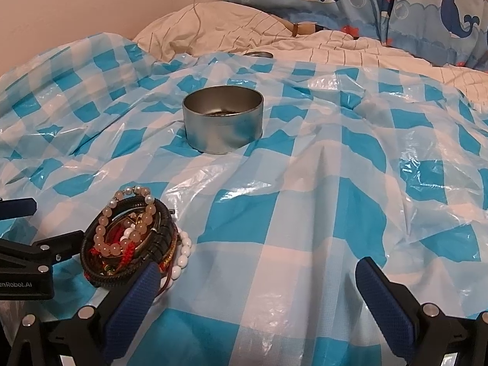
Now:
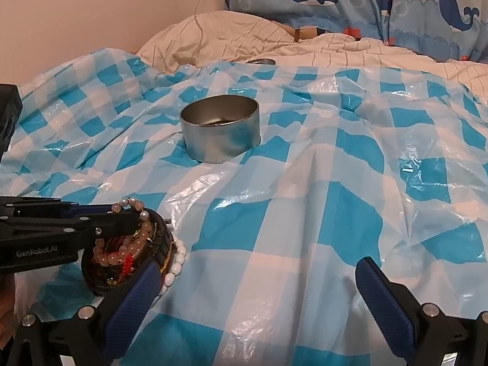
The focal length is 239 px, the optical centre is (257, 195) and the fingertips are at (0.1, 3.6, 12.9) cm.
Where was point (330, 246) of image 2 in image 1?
[344, 239]
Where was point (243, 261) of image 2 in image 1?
[254, 254]
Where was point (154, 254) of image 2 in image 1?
[158, 244]
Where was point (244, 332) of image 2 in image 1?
[260, 326]
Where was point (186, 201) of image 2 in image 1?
[189, 192]
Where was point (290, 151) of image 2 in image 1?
[295, 145]
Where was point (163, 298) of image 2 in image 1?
[170, 292]
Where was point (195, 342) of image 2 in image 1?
[208, 338]
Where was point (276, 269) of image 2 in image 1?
[288, 262]
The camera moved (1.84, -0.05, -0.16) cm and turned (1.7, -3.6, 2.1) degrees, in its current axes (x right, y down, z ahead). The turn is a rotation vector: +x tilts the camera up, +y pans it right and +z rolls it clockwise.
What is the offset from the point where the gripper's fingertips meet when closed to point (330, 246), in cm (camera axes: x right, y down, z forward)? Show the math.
Same point in image 1: (344, 239)
Lens distortion: small
Without the rotation = (344, 239) rotated by (-1.7, 3.6, -2.1) degrees = (364, 244)
Shift in x = 364 - 330 = 34 px
Pixels from centre = 364 - 257 = 107 px
Depth = (focal length * move right - pixels from centre * move ahead) / shift = (239 * 1.84 - 107 * (-0.16)) / 34 = (439.76 - (-17.12)) / 34 = 456.88 / 34 = 13.4 cm
Right of the camera ~ 4.3 cm
Down from the camera ~ 3.0 cm
From the fingertips = (right, down, depth) - fingertips = (4.3, 3.0, 13.4) - (0.1, 3.6, 12.9) = (4.2, -0.6, 0.5) cm
Between the fingers? maybe
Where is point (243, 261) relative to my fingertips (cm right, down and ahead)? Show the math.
Same point in image 1: (254, 254)
Lens distortion: small
Without the rotation = (254, 254) rotated by (-1.7, 3.6, -2.1) degrees = (271, 261)
Shift in x = 271 - 243 = 28 px
Pixels from centre = 271 - 257 = 14 px
Depth = (focal length * move right - pixels from centre * move ahead) / shift = (239 * 1.84 - 14 * (-0.16)) / 28 = (439.76 - (-2.24)) / 28 = 442 / 28 = 15.8 cm
Right of the camera ~ -1.0 cm
Down from the camera ~ 4.5 cm
From the fingertips = (right, down, depth) - fingertips = (-1.0, 4.5, 15.8) - (0.1, 3.6, 12.9) = (-1.1, 0.9, 2.9) cm
Between the fingers? no
